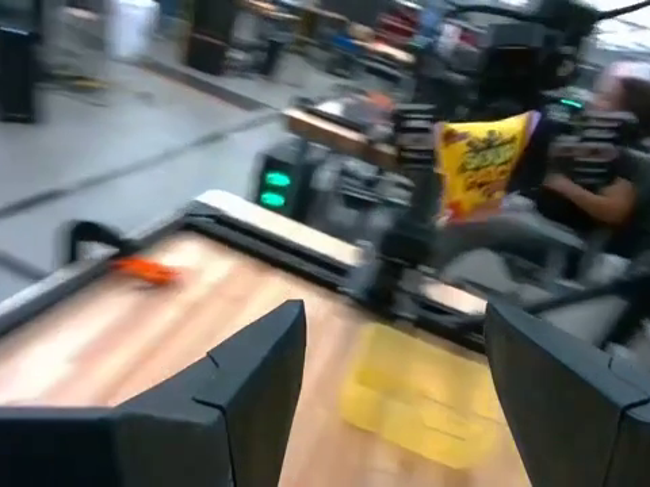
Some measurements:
Seen from the camera, the surface at <140, 207> lies at a depth of 2.55 m.
Measured point to point, the surface at <387, 149> and the surface at <225, 183> are 1.68 m apart.
The surface at <488, 138> lies at roughly 0.31 m from the camera.
Straight-line distance, the surface at <485, 410> to the surface at <140, 207>: 2.38 m.
Of the surface at <87, 94> and the surface at <387, 149>, the one farther from the camera is the surface at <87, 94>.
The camera depth at the surface at <225, 183> is 3.13 m.
Along the camera's viewing axis, the surface at <335, 222> is 2.79 m out.
